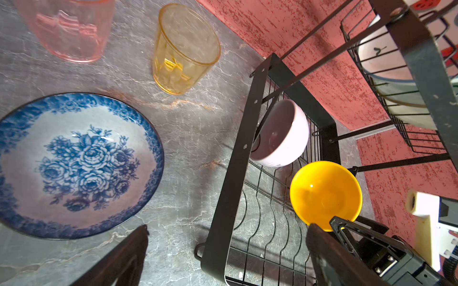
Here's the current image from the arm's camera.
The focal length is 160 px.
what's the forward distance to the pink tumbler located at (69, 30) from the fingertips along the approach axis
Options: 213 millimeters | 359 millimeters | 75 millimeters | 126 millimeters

126 millimeters

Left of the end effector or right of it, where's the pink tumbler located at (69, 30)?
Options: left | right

left

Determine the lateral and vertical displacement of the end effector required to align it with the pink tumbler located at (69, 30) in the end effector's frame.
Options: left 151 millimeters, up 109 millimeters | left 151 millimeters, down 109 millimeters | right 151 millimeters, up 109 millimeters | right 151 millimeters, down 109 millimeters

left 151 millimeters, up 109 millimeters

